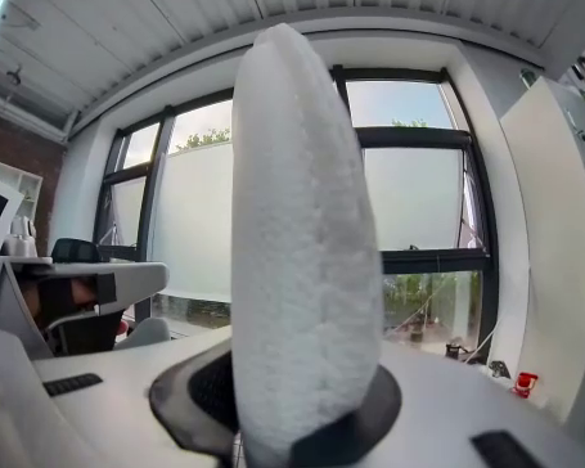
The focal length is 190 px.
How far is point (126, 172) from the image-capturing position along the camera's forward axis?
1.596m

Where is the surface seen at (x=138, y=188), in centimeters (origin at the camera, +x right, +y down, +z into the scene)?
(-158.2, -46.8, 161.6)

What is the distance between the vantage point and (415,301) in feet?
3.727

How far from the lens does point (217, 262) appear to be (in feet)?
4.442

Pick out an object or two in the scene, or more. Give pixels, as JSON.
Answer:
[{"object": "cushion", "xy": [300, 239]}]

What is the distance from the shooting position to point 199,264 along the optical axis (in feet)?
4.534

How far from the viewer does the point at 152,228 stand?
1.461m

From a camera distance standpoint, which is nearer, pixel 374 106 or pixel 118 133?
pixel 374 106

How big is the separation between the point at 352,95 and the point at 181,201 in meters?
1.632

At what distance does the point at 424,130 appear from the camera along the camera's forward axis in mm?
1086

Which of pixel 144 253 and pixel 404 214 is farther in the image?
pixel 144 253

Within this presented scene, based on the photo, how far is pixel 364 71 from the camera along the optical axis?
1.241m

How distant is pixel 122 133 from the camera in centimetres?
176.9

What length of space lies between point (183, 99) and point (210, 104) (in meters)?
0.334

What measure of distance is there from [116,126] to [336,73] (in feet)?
8.506

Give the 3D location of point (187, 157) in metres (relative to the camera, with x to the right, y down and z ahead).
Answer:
(-0.927, -0.680, 1.498)

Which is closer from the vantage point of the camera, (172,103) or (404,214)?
(404,214)

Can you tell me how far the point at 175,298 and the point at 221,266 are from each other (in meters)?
0.578
